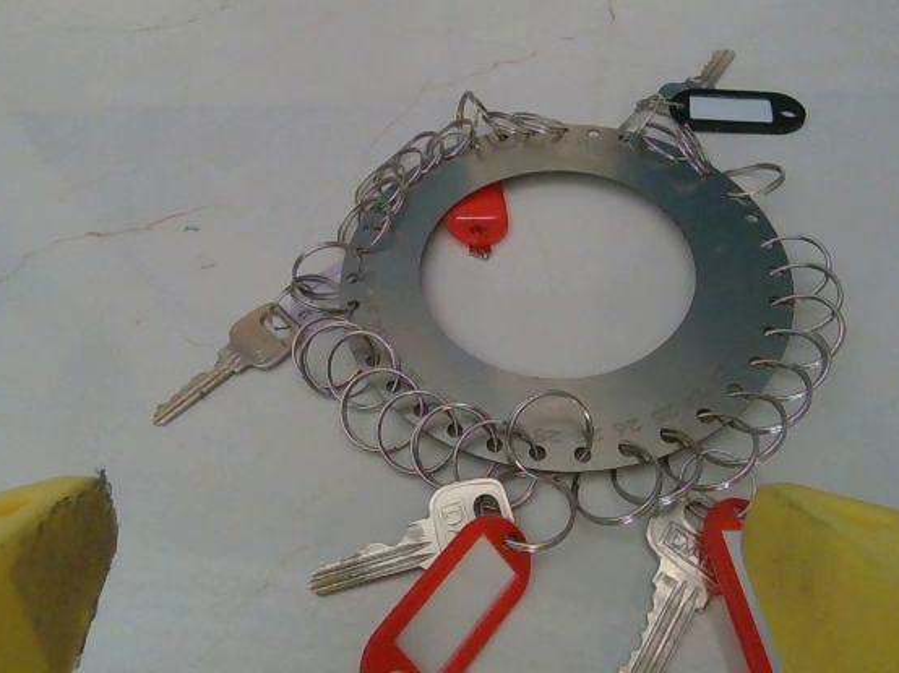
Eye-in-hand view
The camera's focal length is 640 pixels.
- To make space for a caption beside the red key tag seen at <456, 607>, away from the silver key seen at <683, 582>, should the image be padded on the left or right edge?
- Left
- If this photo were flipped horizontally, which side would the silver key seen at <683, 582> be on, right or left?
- Left
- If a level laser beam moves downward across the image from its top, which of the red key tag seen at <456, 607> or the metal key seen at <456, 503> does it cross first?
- The metal key
